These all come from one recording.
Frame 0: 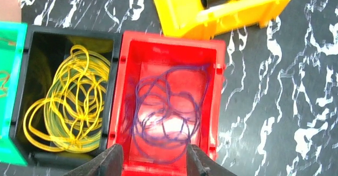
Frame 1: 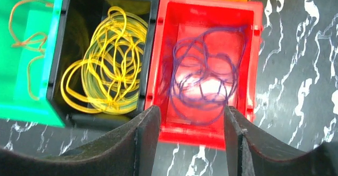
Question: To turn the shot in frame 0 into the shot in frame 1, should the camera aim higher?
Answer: no

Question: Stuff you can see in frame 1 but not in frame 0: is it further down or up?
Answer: down

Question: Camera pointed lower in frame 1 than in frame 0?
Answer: yes

